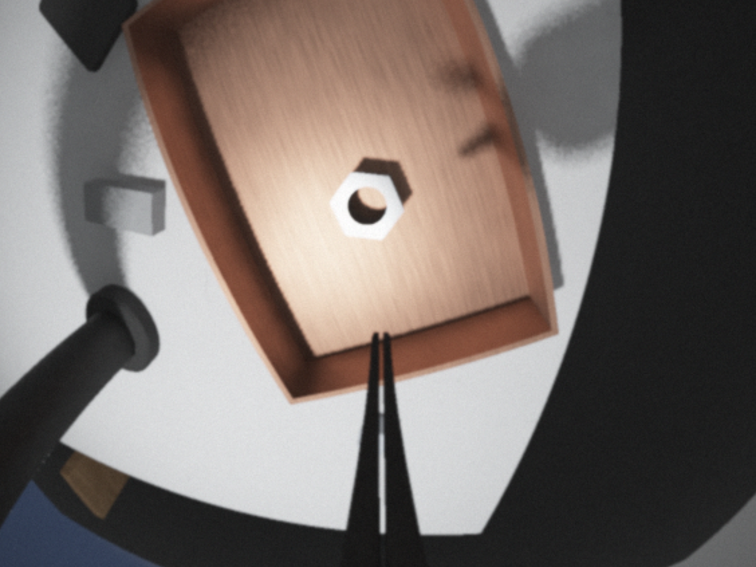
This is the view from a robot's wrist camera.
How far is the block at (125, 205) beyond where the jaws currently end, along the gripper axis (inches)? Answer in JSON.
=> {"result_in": 5.0}
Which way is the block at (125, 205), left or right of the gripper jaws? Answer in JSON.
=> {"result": "left"}
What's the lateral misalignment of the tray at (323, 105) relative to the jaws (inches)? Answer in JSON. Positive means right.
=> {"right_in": -1.4}
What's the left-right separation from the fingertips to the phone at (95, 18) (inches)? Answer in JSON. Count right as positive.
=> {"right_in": -9.2}
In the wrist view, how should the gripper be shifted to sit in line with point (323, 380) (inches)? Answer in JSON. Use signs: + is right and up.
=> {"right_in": -1.7, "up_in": -4.6}
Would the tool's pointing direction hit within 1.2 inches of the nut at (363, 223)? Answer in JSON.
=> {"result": true}
